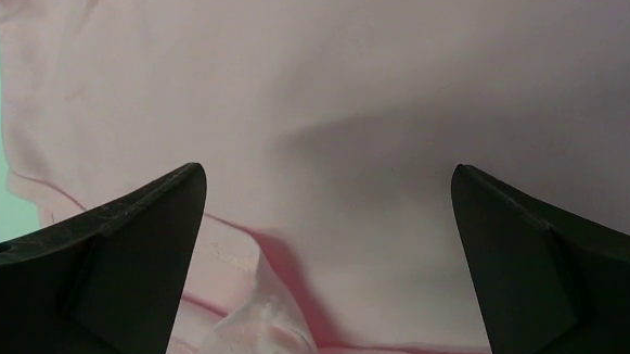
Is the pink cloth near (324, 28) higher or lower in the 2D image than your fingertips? Higher
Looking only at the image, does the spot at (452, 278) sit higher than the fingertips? No
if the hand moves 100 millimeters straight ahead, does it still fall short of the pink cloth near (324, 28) No
